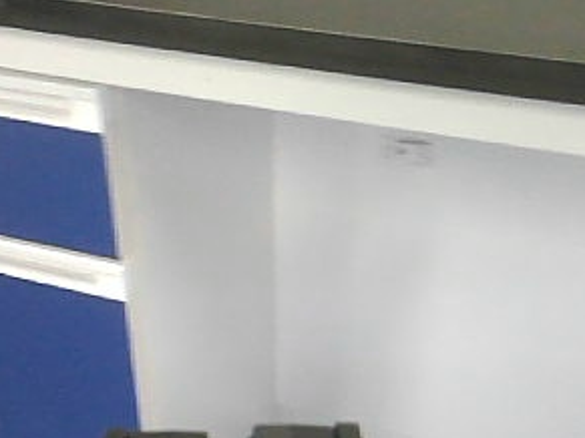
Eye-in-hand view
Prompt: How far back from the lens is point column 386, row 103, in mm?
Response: 569 mm

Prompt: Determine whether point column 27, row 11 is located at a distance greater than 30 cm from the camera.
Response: yes

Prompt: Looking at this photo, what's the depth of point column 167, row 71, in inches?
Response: 24.0 in

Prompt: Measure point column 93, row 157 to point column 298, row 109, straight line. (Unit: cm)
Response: 17.3 cm

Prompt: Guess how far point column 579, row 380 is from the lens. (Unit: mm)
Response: 1072 mm

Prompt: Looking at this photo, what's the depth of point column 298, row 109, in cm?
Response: 59.4 cm

